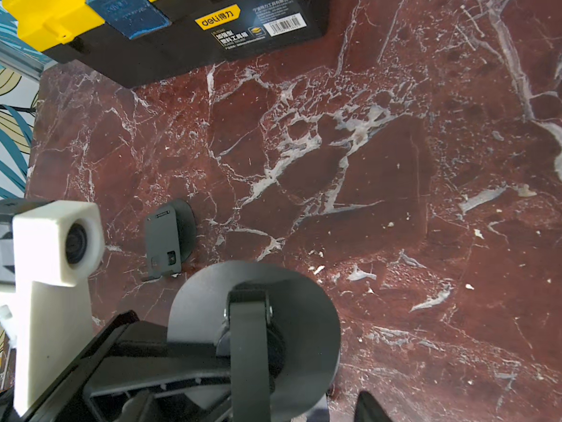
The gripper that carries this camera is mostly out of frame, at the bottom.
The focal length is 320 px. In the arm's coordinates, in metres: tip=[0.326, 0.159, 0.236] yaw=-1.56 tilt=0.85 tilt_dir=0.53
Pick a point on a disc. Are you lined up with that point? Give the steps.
Disc: pixel (302, 320)
Where the gripper would land if lowered straight down: (321, 374)
Error right in the picture ≈ -0.004 m
Error up in the picture ≈ 0.022 m
Picture right, in the arm's axes = (cos(yaw), sin(yaw)) = (cos(-1.56), sin(-1.56)) = (0.011, -1.000)
Picture up, in the arm's axes = (-sin(yaw), cos(yaw)) = (1.000, 0.011)
Move = error right * picture right + error up * picture up = -0.004 * (0.011, -1.000) + 0.022 * (1.000, 0.011) = (0.022, 0.004) m
Target = tip + move = (0.326, 0.159) + (0.022, 0.004) = (0.348, 0.163) m
Distance to move = sqrt(0.022^2 + 0.004^2) = 0.022 m
Lined up (within 0.02 m)? 0.022 >= 0.02, so no
